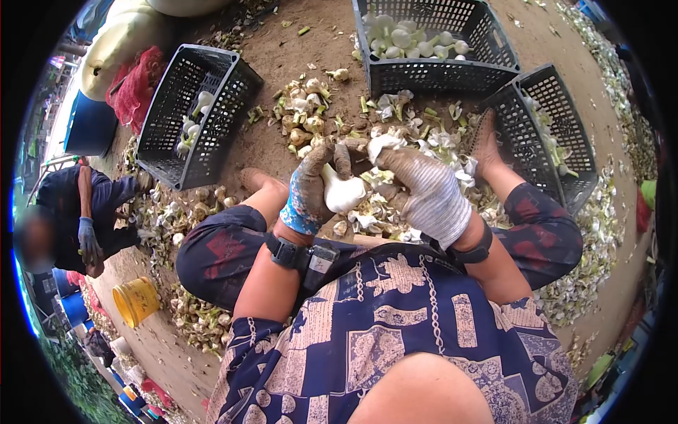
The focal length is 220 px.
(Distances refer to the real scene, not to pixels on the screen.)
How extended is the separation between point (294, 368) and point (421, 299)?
0.169 m

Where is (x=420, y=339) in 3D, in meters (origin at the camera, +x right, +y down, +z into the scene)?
(0.082, 0.131, 0.191)

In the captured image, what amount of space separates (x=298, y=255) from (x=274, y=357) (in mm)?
143

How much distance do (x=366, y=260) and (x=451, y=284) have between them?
13.1 centimetres

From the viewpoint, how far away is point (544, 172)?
0.403 metres

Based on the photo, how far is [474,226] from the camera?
231 millimetres

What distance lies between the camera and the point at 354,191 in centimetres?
25.6

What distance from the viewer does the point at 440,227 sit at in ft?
0.731

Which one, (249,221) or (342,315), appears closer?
(342,315)

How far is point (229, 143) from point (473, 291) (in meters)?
0.802

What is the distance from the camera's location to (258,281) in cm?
28.0

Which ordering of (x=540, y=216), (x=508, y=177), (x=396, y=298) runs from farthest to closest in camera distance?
(x=508, y=177) > (x=540, y=216) > (x=396, y=298)

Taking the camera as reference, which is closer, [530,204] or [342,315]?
[342,315]

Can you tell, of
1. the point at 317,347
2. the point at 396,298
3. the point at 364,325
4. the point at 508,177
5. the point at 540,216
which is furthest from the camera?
the point at 508,177

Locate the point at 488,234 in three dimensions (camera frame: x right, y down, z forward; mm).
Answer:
(188, 26, 233)

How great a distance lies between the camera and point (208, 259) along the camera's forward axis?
0.292 m

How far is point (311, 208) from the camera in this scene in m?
0.270

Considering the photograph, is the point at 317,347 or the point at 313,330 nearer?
the point at 317,347

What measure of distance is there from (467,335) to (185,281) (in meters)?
0.404

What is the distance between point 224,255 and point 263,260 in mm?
81

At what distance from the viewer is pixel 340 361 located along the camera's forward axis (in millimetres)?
174

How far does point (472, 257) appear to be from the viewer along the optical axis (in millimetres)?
236

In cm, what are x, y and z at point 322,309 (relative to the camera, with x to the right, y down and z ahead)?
(-2.3, 11.1, 23.6)
